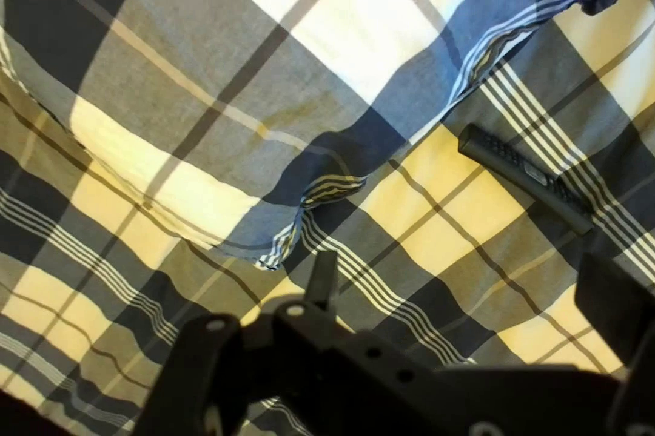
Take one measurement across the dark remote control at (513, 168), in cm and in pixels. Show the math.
Physical size ~ 18.8 cm
Endpoints: (461, 132), (591, 222)
Apparent size = sqrt((591 - 461)**2 + (222 - 132)**2) = 158 px
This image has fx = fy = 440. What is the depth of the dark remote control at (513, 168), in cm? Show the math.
Distance from the camera = focal length * physical size / apparent size = 440 * 18.8 / 158 = 52.4 cm
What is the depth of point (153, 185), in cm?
38.7
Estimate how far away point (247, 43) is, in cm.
29.8
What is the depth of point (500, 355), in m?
0.681
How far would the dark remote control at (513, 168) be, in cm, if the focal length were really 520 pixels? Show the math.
Distance from the camera = focal length * physical size / apparent size = 520 * 18.8 / 158 = 61.9 cm
